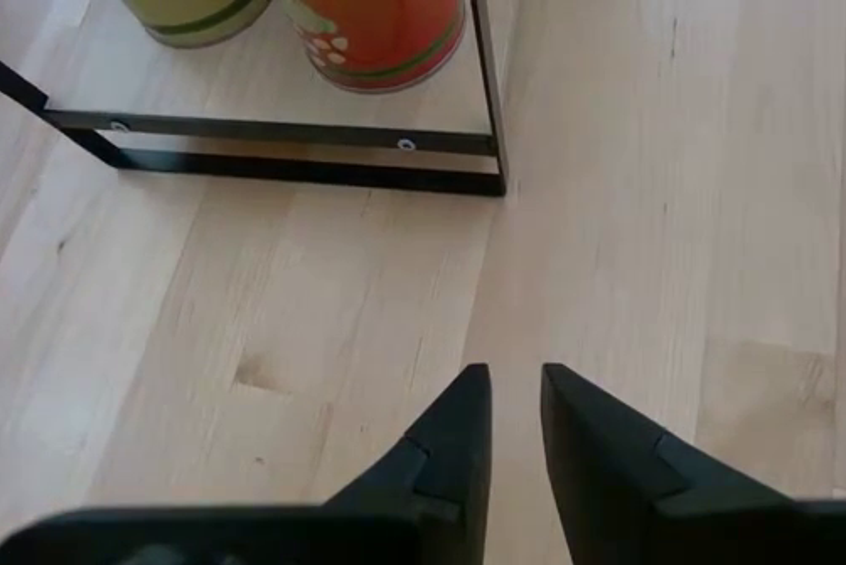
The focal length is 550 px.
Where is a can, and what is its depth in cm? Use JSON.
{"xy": [380, 43], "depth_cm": 19.0}
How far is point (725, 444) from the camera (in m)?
0.20
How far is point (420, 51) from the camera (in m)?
0.20
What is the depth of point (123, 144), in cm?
25.4
